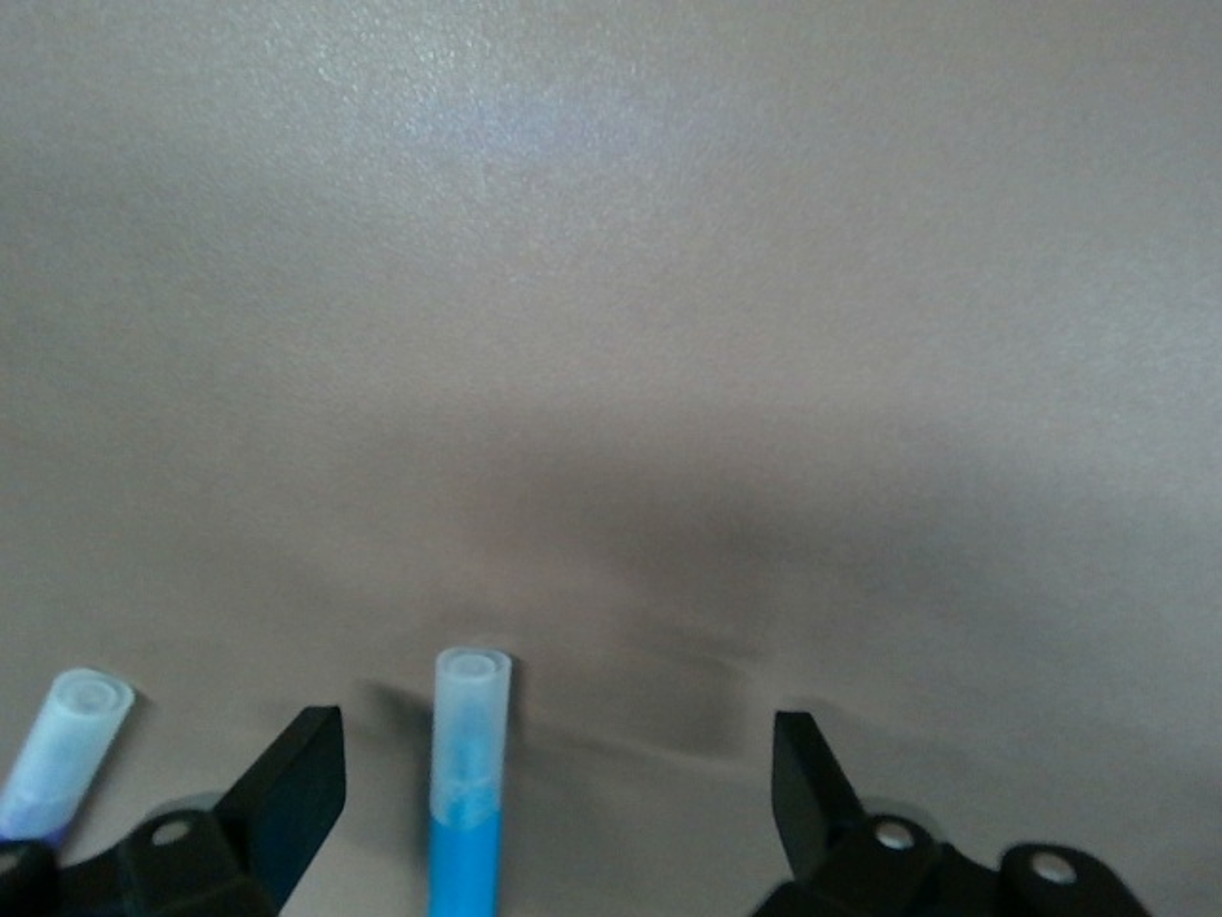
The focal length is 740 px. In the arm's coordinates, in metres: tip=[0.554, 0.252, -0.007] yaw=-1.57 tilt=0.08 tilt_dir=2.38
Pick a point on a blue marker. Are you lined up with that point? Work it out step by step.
Blue marker: pixel (464, 784)
Going straight down, the gripper lands at: (566, 730)
Gap right in the image ~ -0.021 m
Gap up in the image ~ -0.007 m
Image right, in the arm's axes = (cos(yaw), sin(yaw)) = (cos(-1.57), sin(-1.57)) = (0.001, -1.000)
Image up, in the arm's axes = (-sin(yaw), cos(yaw)) = (1.000, 0.001)
Move = gap right * image right + gap up * image up = -0.021 * (0.001, -1.000) + (-0.007) * (1.000, 0.001) = (-0.007, 0.021) m
Goal = tip + move = (0.554, 0.252) + (-0.007, 0.021) = (0.547, 0.273) m
Length of the move = sqrt((-0.007)**2 + 0.021**2) = 0.022 m
Lined up (within 0.02 m)? 0.022 >= 0.02, so no
